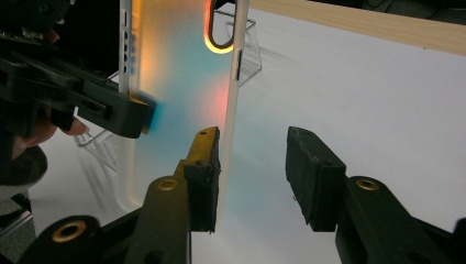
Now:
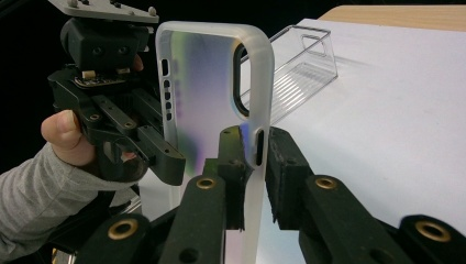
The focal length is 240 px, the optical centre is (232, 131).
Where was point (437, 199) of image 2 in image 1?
hidden
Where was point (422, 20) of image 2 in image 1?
[331, 19]
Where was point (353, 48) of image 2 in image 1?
[275, 40]
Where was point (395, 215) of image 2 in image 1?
hidden
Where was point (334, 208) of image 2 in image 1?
on the gripper
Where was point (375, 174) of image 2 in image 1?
hidden
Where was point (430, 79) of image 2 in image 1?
[341, 77]
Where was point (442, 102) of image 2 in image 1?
[351, 100]
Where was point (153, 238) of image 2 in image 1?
on the gripper
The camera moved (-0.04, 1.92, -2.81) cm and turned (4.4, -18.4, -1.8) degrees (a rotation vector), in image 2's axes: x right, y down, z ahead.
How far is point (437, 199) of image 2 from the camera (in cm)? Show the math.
In image 1: hidden, so can't triangulate
Depth by eye ≈ 19.5 cm
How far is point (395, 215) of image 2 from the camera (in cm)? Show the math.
In image 1: hidden, so can't triangulate
Depth by eye ≈ 20.1 cm
